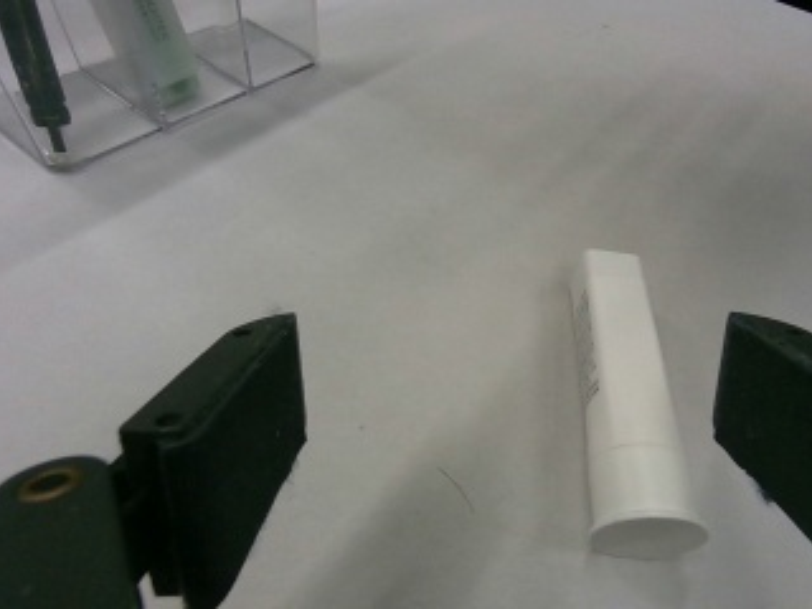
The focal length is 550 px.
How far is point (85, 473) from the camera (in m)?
0.061
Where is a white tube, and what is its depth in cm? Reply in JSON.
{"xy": [648, 526], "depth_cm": 12.3}
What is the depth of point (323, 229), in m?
0.194
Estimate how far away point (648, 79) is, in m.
0.303
